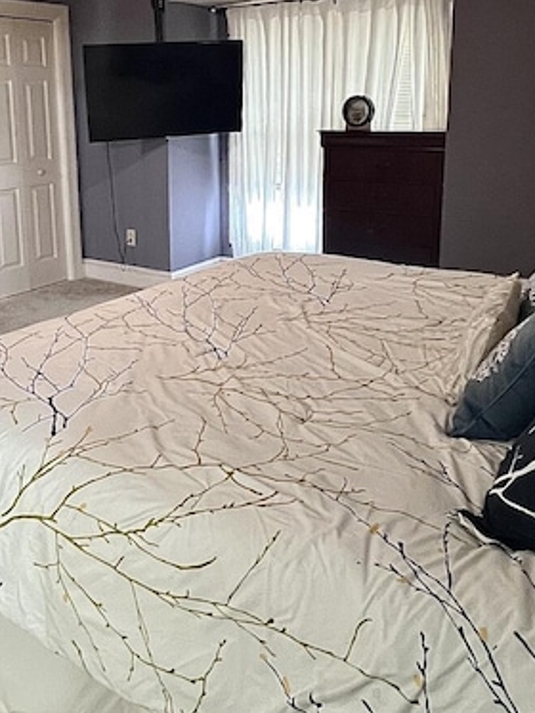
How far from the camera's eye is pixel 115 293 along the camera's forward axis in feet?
16.6

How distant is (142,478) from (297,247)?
3886 mm

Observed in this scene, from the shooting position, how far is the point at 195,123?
443cm

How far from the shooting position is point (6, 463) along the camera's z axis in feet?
5.01

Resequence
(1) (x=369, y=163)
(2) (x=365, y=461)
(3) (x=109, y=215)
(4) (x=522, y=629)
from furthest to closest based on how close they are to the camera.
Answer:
(3) (x=109, y=215), (1) (x=369, y=163), (2) (x=365, y=461), (4) (x=522, y=629)

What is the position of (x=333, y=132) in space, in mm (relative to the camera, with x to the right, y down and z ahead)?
(414, -1446, 4210)

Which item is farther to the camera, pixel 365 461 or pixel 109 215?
pixel 109 215

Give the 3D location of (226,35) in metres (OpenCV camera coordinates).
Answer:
(-0.32, -2.47, 4.86)

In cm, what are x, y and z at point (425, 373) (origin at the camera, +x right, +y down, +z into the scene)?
(42, 3, 194)

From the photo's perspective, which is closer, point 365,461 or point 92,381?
point 365,461

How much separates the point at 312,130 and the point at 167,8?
4.45 ft

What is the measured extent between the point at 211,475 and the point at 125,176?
401 centimetres

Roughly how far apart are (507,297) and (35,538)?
148 cm

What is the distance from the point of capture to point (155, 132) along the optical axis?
14.1ft

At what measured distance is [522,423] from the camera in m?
1.54

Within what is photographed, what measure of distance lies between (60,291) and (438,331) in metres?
3.53

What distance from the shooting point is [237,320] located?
2.34m

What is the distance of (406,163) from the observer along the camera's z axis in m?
4.00

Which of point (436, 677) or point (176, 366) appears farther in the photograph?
point (176, 366)

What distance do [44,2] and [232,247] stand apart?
2.35 meters

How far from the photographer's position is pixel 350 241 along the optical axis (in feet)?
14.3

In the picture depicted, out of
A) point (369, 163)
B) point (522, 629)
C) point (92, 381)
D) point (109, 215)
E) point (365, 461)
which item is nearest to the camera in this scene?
point (522, 629)

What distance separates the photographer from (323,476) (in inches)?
56.3
